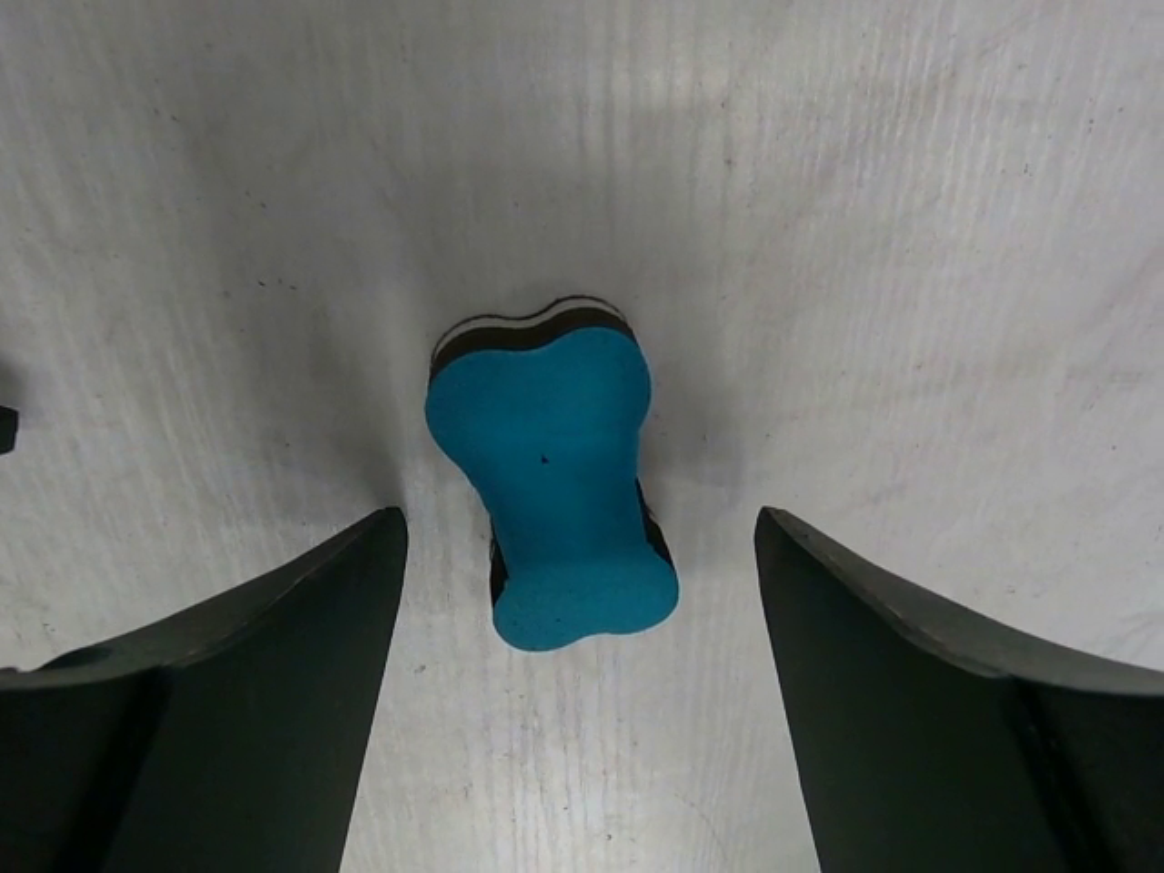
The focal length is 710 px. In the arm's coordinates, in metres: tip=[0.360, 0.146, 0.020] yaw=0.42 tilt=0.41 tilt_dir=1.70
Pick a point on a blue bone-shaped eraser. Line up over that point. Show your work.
Blue bone-shaped eraser: pixel (553, 482)
Where the gripper would land: (579, 526)
Error right in the picture ≈ -0.006 m
Error up in the picture ≈ 0.018 m
Picture right, in the arm's axes = (cos(yaw), sin(yaw)) = (cos(0.42), sin(0.42)) = (0.913, 0.408)
Picture up, in the arm's axes = (-sin(yaw), cos(yaw)) = (-0.408, 0.913)
Move = error right × picture right + error up × picture up = -0.006 × (0.913, 0.408) + 0.018 × (-0.408, 0.913) = (-0.013, 0.014) m
Goal = tip + move = (0.360, 0.146) + (-0.013, 0.014) = (0.347, 0.160) m
Distance to move = √((-0.013)² + 0.014²) = 0.019 m
Lined up already (within 0.02 m)? 0.019 < 0.02, so yes
